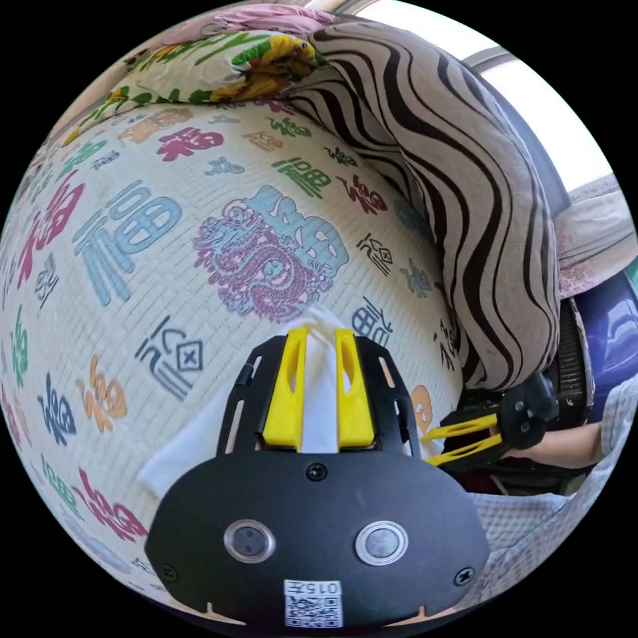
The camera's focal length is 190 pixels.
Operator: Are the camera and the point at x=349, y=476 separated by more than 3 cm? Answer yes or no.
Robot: Yes.
